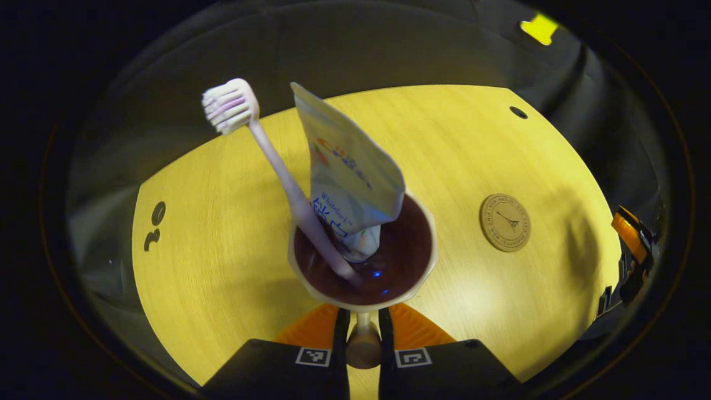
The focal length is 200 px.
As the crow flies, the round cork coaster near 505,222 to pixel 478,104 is 32.3 cm.
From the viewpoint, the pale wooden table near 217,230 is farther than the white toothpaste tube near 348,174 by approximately 15.9 cm.
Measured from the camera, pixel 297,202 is 8.7 cm away.
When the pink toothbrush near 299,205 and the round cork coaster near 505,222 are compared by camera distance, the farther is the round cork coaster.
